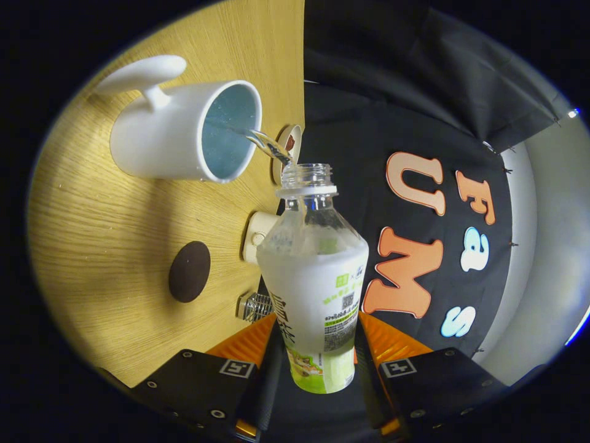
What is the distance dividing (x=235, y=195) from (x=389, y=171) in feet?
2.083

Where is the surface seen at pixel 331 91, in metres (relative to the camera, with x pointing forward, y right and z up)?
(0.776, 0.151, 0.725)

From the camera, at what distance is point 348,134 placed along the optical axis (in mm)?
751

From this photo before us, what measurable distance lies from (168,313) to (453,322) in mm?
992

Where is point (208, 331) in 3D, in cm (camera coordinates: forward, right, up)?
(27.1, -15.4, -20.9)

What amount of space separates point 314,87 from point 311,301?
105.8 centimetres

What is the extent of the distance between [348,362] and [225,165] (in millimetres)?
166

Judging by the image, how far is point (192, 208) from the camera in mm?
210

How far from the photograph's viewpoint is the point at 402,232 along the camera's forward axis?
64.1 centimetres

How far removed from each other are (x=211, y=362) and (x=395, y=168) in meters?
0.846

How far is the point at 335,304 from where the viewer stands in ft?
0.281

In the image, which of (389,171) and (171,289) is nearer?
(171,289)

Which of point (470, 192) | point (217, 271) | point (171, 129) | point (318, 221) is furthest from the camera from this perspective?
point (470, 192)

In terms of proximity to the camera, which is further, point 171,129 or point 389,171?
point 389,171

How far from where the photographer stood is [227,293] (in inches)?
13.64

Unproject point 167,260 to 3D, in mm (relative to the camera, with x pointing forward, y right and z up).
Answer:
(174, -133, -43)

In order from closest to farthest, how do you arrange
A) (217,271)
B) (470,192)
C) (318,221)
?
(318,221) → (217,271) → (470,192)

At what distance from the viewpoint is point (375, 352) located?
7.6 cm

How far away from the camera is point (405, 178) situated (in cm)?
70.1

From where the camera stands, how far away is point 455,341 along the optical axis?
1.787 ft

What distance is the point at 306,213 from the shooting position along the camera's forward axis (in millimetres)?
93

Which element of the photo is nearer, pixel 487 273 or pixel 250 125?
pixel 250 125

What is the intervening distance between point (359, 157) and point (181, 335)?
81.0cm
